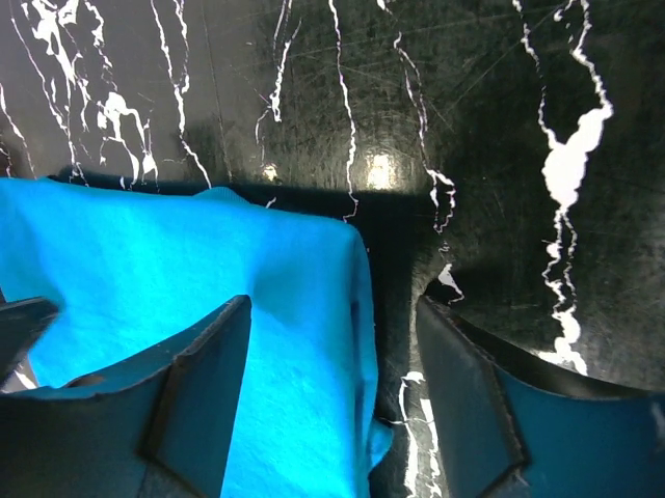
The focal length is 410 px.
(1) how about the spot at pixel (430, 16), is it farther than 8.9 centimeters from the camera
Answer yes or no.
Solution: yes
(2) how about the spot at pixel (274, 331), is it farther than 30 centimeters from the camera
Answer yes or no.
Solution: no
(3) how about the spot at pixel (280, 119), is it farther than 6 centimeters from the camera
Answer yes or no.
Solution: yes
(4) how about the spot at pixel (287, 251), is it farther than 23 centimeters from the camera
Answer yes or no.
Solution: no
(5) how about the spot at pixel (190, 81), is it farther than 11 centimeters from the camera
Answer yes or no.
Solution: yes
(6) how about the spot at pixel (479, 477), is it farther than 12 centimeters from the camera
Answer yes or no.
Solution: no
